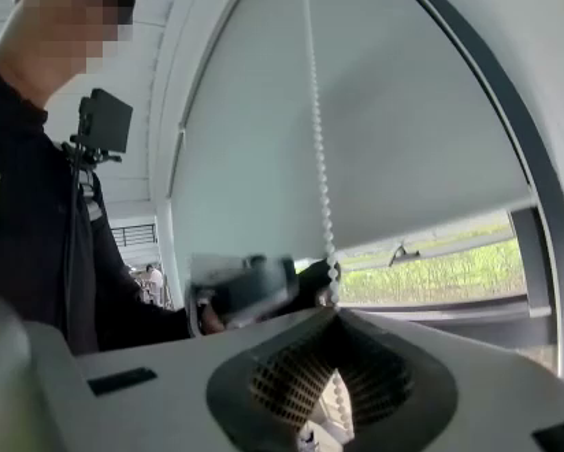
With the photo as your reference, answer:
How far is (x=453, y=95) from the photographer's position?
19.7 cm

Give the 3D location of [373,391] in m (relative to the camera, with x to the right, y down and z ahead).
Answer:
(0.035, 0.074, 0.072)

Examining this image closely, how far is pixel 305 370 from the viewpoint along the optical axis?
8.4cm

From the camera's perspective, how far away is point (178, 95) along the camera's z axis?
1447 millimetres

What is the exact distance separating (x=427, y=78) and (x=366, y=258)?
28.81 inches

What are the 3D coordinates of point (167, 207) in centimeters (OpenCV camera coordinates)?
(-179.7, -26.3, 320.9)

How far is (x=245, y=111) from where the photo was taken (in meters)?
0.758

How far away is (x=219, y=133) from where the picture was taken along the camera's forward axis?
1.006 meters

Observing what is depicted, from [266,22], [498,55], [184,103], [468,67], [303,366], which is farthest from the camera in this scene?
[184,103]

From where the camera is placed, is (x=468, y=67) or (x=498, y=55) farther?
(x=468, y=67)

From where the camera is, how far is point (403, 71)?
0.256m

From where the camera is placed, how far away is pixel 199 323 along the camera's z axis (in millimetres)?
190

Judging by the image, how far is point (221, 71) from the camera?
982 mm

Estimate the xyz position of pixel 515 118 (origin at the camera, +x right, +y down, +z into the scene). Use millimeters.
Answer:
(268, -129, 126)

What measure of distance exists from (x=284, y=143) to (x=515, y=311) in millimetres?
638

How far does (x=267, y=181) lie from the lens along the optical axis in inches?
26.16

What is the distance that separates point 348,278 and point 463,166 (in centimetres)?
81.1

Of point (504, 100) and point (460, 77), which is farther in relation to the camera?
point (460, 77)

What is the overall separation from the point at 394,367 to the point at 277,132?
63.6 cm

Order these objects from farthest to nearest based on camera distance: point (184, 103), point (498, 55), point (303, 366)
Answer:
point (184, 103), point (498, 55), point (303, 366)

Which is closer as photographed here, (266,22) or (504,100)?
(504,100)

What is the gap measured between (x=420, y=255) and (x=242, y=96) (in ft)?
3.050

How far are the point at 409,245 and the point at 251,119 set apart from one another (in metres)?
0.752
